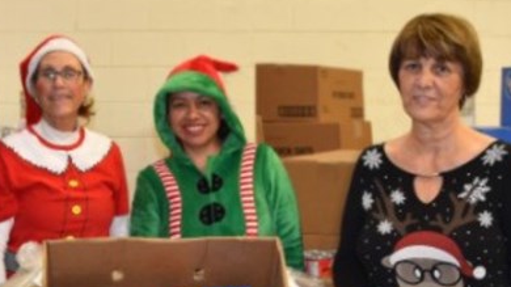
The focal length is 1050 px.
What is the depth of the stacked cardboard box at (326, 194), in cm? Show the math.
Edge pixels: (333, 150), (333, 240)
Real size ≈ 34.8 cm
Apparent size = 240 - 150 = 90 px
Depth = focal length * real size / apparent size = 1050 * 34.8 / 90 = 406.0 cm
